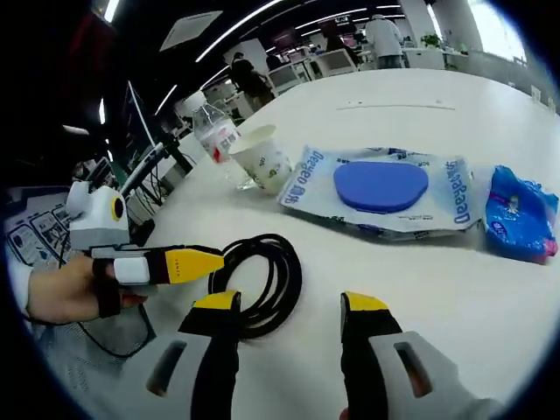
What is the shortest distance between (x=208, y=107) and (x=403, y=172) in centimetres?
26.9

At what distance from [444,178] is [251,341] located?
0.244 m

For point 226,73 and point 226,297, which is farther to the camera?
point 226,73

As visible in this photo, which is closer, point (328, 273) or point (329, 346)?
point (329, 346)

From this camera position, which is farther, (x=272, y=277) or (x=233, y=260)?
(x=233, y=260)

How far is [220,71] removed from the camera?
3.864 meters

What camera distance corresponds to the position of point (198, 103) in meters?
0.202

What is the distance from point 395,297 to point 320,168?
0.174 meters

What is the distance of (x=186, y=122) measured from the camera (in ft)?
14.058

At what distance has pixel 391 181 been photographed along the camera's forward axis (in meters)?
0.169

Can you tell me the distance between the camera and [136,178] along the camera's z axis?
14.93 inches

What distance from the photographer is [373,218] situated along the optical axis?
153mm

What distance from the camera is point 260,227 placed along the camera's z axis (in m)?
0.223

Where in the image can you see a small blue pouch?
(521, 214)

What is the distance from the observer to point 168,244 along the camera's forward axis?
0.302 metres

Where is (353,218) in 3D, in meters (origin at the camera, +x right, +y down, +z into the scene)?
(0.060, 0.005, 0.161)

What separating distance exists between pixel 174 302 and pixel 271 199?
0.203m

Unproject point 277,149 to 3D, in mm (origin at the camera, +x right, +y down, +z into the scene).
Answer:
(-13, -76, 211)
